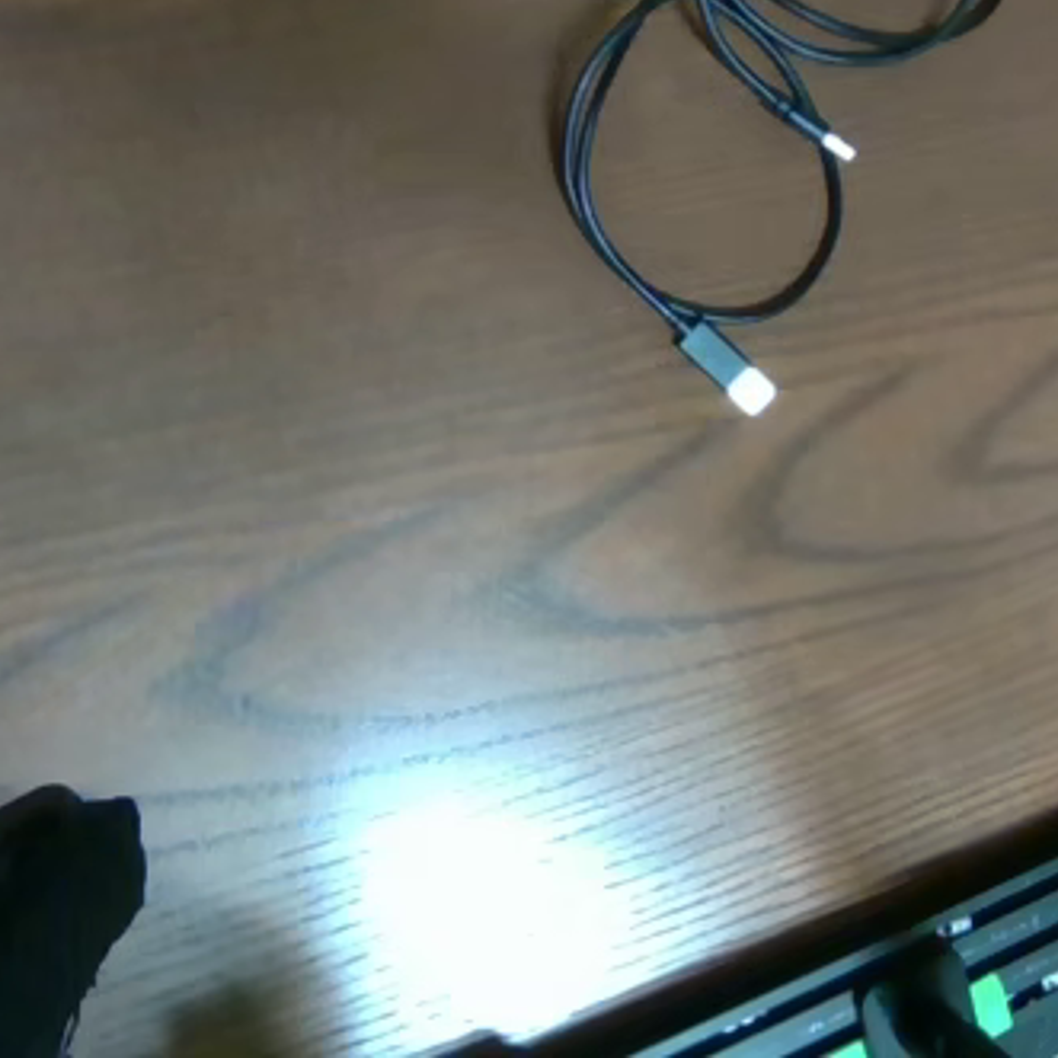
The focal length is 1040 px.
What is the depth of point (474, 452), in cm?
36.9
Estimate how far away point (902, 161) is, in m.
0.42
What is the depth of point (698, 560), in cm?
39.4
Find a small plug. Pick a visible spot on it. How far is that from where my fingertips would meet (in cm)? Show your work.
Where the fingertips would meet: pixel (601, 851), depth ~ 9.5 cm
Small plug: pixel (707, 350), depth ~ 38.9 cm
Forward = object depth - fingertip depth = 38.9 - 9.5 = 29.4 cm
Right of the fingertips ~ 3.7 cm
Down from the fingertips ~ -8.4 cm
Distance = sqrt(forward**2 + right**2 + down**2) = sqrt(29.4**2 + 3.7**2 + (-8.4)**2) = 30.8 cm
